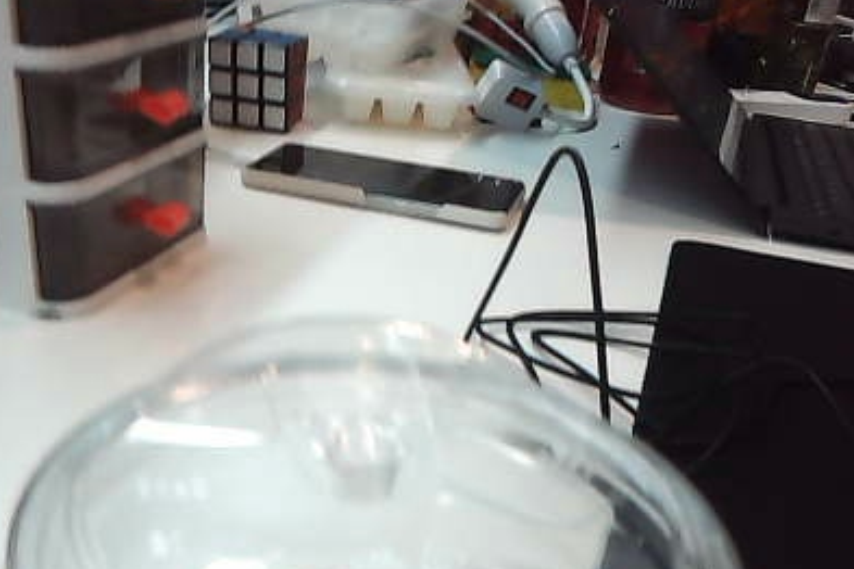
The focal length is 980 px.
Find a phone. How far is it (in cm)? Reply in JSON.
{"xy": [472, 198], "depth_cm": 57.9}
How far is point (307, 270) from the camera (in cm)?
48.7
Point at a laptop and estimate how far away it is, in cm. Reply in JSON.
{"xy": [824, 185], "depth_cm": 65.3}
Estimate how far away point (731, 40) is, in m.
0.894
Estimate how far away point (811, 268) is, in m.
0.535
